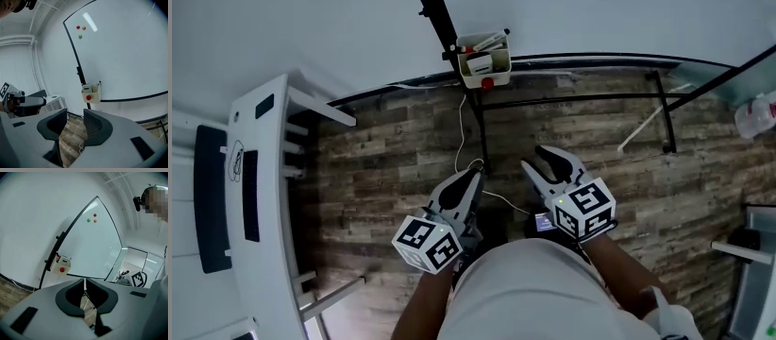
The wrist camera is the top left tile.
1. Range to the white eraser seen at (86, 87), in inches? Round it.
12 in, roughly.
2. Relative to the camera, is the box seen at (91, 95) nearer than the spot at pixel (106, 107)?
Yes
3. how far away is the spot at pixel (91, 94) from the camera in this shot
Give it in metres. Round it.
I'd say 0.30 m.
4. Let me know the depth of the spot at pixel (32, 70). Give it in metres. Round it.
Its depth is about 0.99 m.
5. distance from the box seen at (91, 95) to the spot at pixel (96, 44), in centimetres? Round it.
About 34 cm.
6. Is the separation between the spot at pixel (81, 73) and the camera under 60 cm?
Yes
